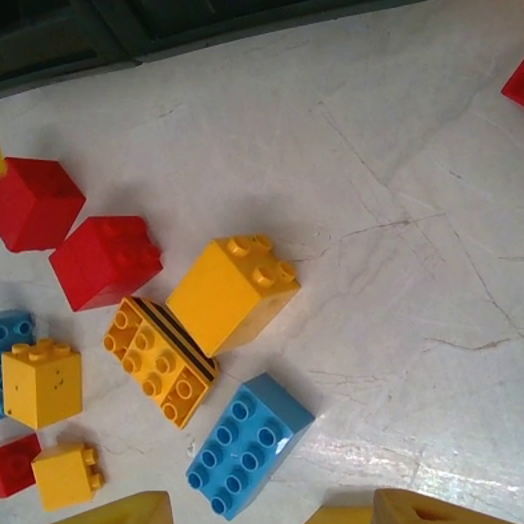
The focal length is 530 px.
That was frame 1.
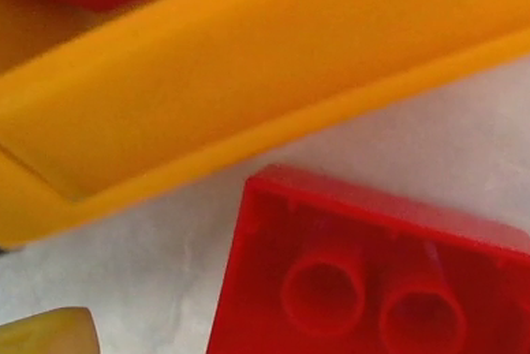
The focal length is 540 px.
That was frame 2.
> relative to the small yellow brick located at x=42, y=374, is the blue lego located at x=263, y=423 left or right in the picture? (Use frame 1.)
Right.
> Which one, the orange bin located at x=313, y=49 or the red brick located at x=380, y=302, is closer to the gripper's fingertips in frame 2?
The red brick.
